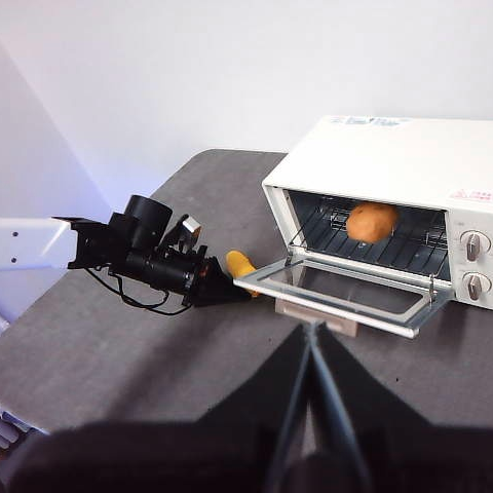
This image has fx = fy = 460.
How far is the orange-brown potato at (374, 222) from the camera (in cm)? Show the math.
Physical span ≈ 6.8 cm
Edges: (348, 217), (393, 226)
Span in the image = √((393 - 348)² + (226 - 217)²) = 46 px
Depth = focal length · physical span / span in the image = 460 · 6.8 / 46 = 68.0 cm
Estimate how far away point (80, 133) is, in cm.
148.1
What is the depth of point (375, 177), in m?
0.643
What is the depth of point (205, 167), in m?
1.212
